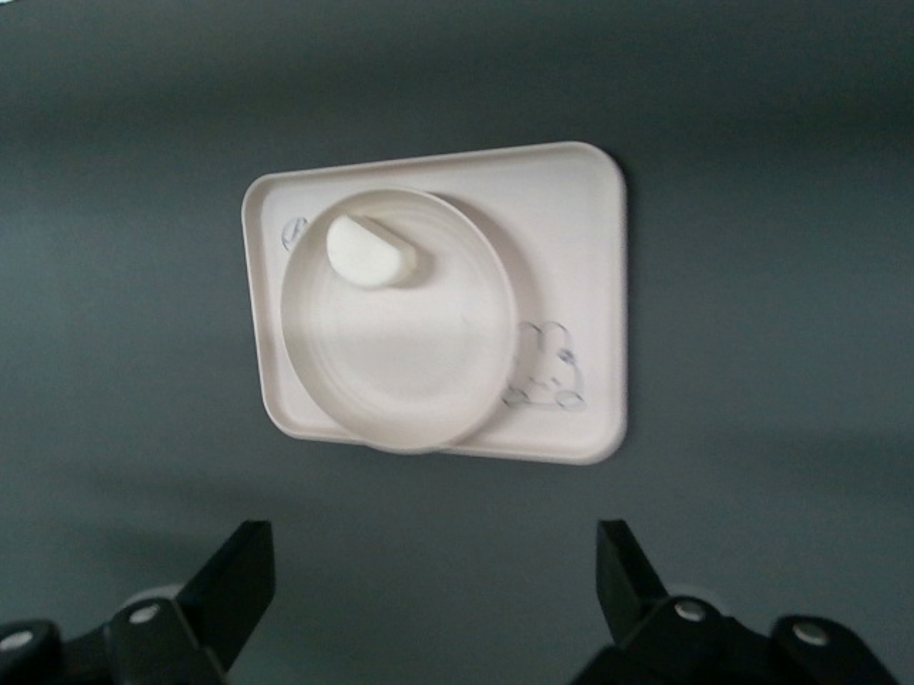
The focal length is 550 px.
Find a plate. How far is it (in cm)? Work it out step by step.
Position in the image: (407, 363)
Opposite edges: (398, 189), (398, 450)
Apparent size = 450 - 189 = 261 px
True size ≈ 19.9 cm
Depth = focal length × true size / apparent size = 550 × 19.9 / 261 = 41.9 cm
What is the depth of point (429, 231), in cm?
40.7
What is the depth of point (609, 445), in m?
0.388
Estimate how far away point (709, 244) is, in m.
0.349
